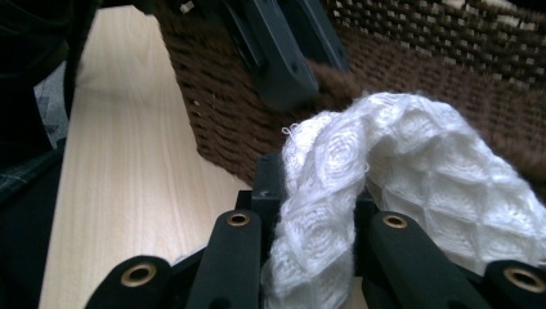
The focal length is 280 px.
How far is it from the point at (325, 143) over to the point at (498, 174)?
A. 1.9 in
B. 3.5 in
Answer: A
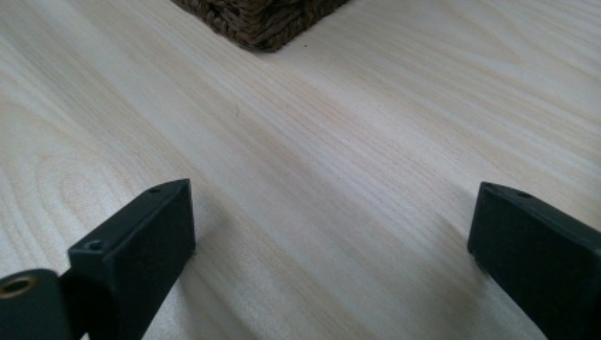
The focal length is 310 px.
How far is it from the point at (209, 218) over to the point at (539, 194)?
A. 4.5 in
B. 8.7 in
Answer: A
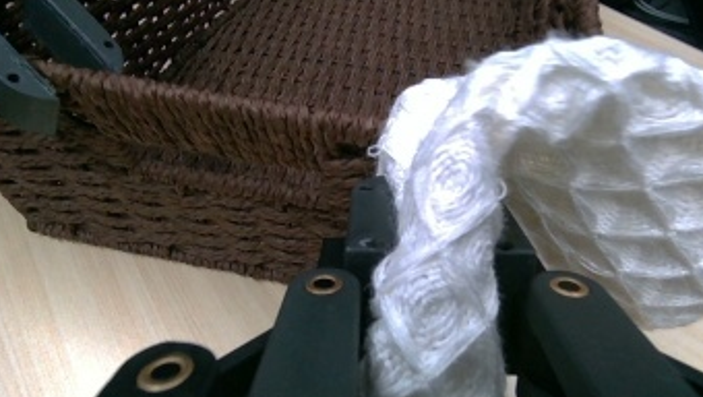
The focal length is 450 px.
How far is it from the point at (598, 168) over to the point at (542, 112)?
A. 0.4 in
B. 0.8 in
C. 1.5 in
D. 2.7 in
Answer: B
